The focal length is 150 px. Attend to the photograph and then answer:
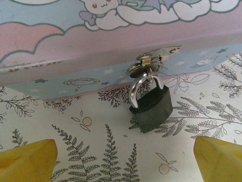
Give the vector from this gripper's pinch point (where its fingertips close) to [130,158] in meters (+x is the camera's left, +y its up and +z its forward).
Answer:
(-0.005, -0.020, 0.025)

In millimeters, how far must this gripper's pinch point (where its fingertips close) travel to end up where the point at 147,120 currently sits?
24

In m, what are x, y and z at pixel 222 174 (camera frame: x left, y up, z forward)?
(-0.047, -0.039, 0.069)

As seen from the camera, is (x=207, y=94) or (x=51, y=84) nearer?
(x=51, y=84)

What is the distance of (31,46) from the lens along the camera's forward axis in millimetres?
55

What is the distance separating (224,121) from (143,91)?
79mm

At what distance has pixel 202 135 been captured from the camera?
0.418 feet

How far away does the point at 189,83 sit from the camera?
0.451ft

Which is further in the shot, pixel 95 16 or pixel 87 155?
pixel 87 155

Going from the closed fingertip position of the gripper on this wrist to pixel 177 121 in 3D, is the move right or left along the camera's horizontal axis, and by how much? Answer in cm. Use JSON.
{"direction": "right", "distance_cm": 4.6}

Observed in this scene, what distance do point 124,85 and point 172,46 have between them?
0.064m

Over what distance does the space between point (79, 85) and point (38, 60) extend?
4.2cm

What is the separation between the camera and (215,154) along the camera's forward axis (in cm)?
7.3

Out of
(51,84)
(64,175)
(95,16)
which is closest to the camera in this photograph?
(95,16)

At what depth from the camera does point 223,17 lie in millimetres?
66

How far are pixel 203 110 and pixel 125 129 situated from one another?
0.073 metres

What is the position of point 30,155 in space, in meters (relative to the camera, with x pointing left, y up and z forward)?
(0.045, -0.031, 0.071)

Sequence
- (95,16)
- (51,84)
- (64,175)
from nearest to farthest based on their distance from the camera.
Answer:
1. (95,16)
2. (51,84)
3. (64,175)

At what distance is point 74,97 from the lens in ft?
0.411

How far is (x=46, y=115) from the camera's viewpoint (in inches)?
4.73

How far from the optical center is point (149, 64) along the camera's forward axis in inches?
3.23

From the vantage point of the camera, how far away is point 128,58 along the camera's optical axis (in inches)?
2.66

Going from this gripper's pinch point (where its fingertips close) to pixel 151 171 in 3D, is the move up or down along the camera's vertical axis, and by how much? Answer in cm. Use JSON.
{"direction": "down", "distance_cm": 3.0}

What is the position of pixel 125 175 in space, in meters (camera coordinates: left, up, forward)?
(-0.002, -0.067, 0.115)

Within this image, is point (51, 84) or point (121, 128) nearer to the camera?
point (51, 84)

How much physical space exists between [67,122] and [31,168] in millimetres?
51

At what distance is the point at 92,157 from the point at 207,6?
12.1 centimetres
